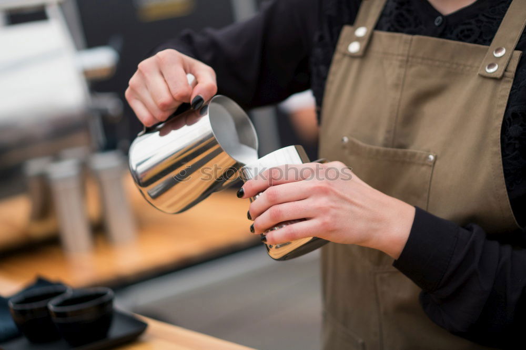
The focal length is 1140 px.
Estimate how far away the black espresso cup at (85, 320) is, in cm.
125.4
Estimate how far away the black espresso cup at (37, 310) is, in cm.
127.6
